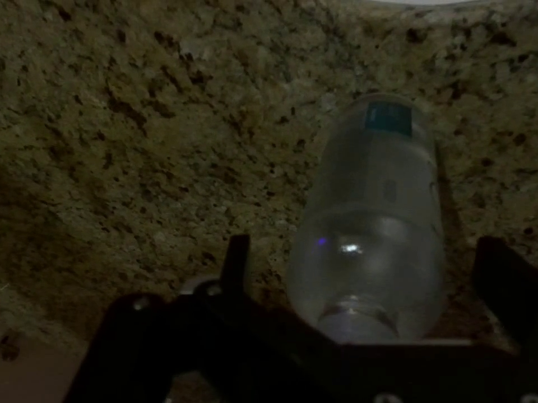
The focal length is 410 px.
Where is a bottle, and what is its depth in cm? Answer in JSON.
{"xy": [365, 276], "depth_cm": 14.2}
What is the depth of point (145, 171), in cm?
30.8
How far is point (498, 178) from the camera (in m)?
0.242
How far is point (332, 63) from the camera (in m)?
0.225
